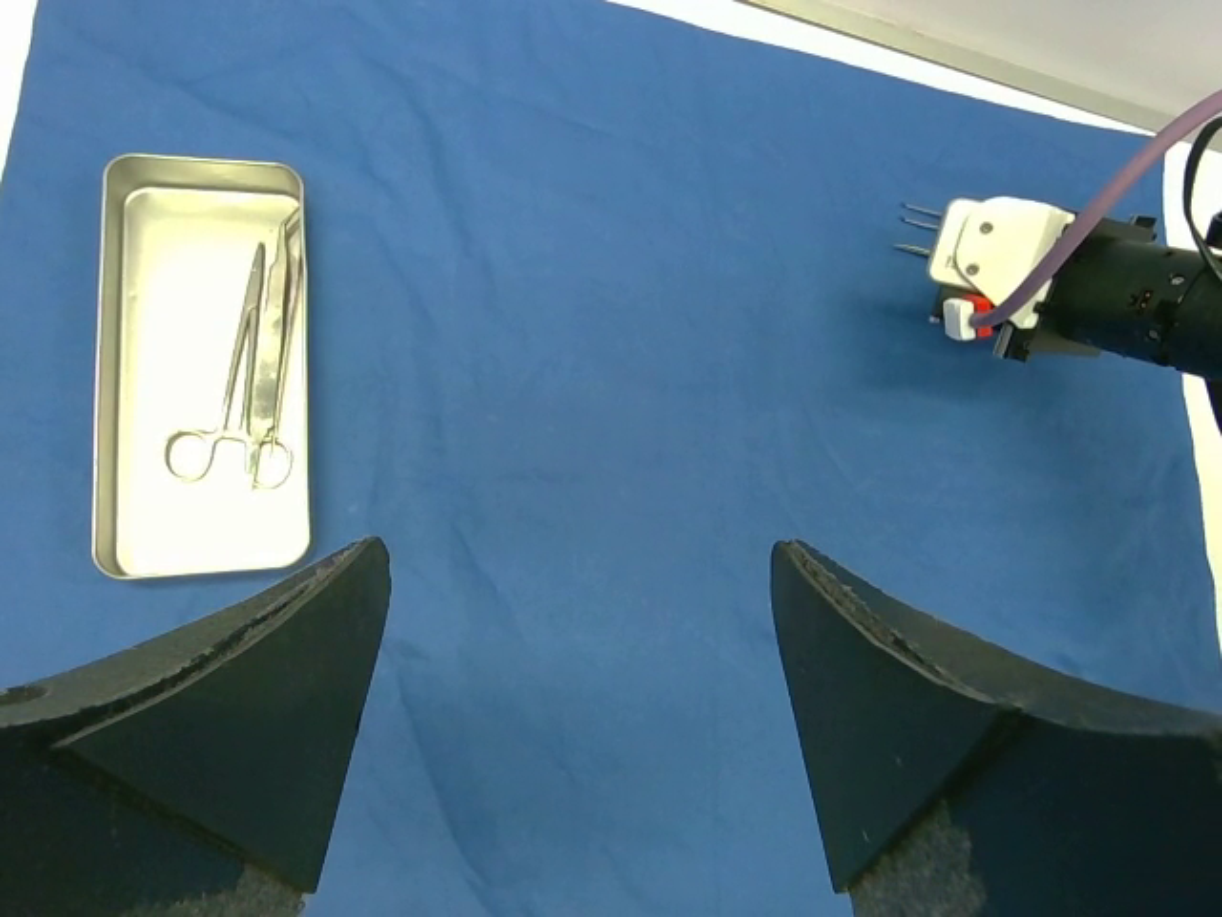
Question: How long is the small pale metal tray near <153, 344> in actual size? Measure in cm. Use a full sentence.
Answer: The overall length of the small pale metal tray near <153, 344> works out to 21.0cm.

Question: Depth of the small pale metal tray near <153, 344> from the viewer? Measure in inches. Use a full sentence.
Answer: The distance between the lens and the small pale metal tray near <153, 344> is 14.4in.

